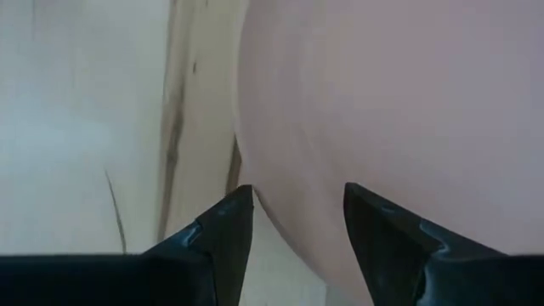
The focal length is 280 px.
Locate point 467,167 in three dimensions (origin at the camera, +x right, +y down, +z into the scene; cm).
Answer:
(8.6, 0.6, 12.0)

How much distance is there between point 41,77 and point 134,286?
15.2 centimetres

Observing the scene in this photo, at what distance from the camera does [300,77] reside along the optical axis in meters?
0.122

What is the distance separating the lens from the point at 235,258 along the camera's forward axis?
7.4 cm

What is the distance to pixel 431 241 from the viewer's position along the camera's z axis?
6.1 cm

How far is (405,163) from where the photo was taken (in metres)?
0.122

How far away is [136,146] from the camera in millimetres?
134

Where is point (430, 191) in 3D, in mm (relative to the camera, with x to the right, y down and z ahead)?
(71, 17, 122)

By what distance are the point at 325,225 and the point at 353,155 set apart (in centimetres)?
3.4

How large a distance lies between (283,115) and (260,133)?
0.043 ft

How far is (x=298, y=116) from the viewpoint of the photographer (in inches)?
4.84

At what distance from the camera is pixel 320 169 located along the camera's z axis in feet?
0.405

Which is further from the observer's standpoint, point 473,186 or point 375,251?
point 473,186

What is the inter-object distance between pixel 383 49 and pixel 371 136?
1.53 inches

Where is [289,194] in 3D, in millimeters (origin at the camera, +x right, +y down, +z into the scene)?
(8, 18, 125)

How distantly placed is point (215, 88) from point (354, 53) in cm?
6.5

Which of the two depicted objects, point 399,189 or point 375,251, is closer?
point 375,251

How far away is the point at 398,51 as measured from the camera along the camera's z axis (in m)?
0.121

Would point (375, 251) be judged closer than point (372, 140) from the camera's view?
Yes

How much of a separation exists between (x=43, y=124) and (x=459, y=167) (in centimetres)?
20.0

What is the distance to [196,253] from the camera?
0.187ft
